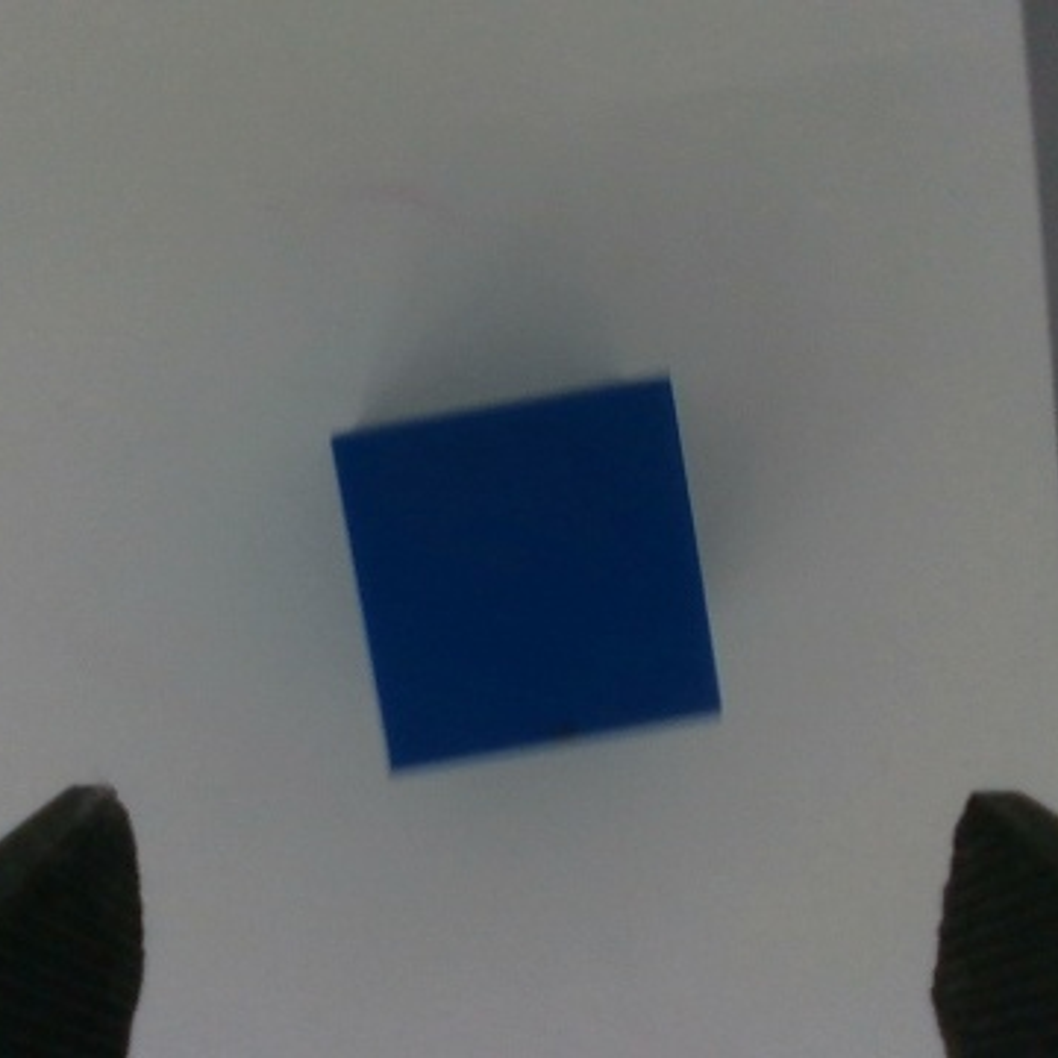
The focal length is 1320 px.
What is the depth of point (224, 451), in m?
0.240
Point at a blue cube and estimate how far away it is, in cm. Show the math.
Location: (527, 568)
Edges: (361, 603), (696, 544)
Span in the image = √((696 - 361)² + (603 - 544)²) = 340 px
Real span ≈ 4.9 cm
Distance = focal length · real span / span in the image = 1320 · 4.9 / 340 = 19.0 cm
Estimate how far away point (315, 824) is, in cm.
24.6
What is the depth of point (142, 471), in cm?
24.0
